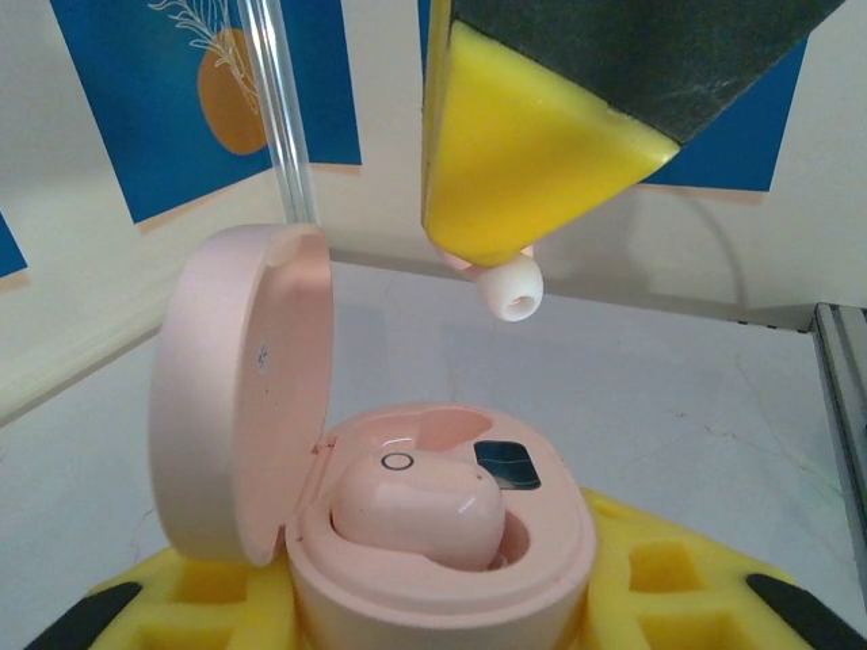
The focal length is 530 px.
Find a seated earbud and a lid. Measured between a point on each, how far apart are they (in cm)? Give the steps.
Seated earbud: at (428, 504), depth ≈ 6.1 cm
Lid: at (241, 366), depth ≈ 4.9 cm
Offset in the image plane ≈ 2.4 cm
Depth offset = 6.1 − 4.9 = 1.2 cm
Straight-line distance = √(offset in the image plane² + depth offset²) = √(2.4² + 1.2²) = 2.7 cm
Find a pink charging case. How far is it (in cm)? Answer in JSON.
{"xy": [236, 301], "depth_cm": 4.9}
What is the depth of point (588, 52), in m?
0.067
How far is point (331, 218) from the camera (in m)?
0.868
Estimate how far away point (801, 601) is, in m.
0.056
